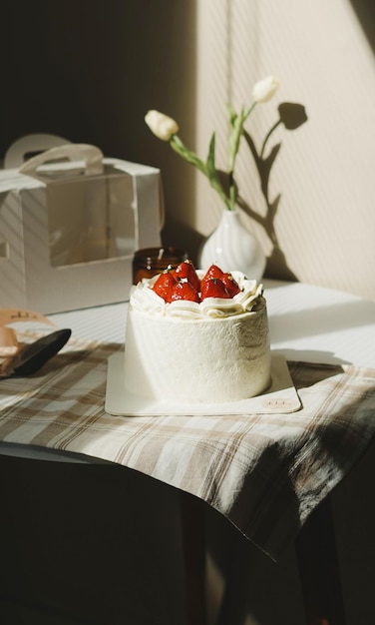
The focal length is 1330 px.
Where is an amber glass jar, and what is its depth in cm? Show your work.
Position in the image: (155, 261)
Endpoints: (133, 269), (186, 252)
Span in pixels = sqrt((186 - 133)^2 + (269 - 252)^2) = 56 px
Real span ≈ 7.5 cm
Depth = focal length * real span / span in pixels = 1330 * 7.5 / 56 = 178.1 cm
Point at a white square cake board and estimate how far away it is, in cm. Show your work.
Position in the image: (155, 407)
Endpoints: (107, 397), (298, 397)
Span in pixels = 298 - 107 = 191 px
Real span ≈ 20.9 cm
Depth = focal length * real span / span in pixels = 1330 * 20.9 / 191 = 145.5 cm
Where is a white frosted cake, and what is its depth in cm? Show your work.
Position in the image: (196, 338)
Endpoints: (126, 339), (268, 336)
Span in pixels = sqrt((268 - 126)^2 + (339 - 336)^2) = 142 px
Real span ≈ 15.5 cm
Depth = focal length * real span / span in pixels = 1330 * 15.5 / 142 = 145.2 cm
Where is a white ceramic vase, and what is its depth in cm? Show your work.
Position in the image: (232, 248)
Endpoints: (213, 232), (263, 272)
Span in pixels = sqrt((263 - 213)^2 + (272 - 232)^2) = 64 px
Real span ≈ 9.2 cm
Depth = focal length * real span / span in pixels = 1330 * 9.2 / 64 = 191.2 cm
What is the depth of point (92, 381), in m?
1.53
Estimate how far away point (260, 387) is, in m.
1.47
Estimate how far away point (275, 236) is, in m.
2.04
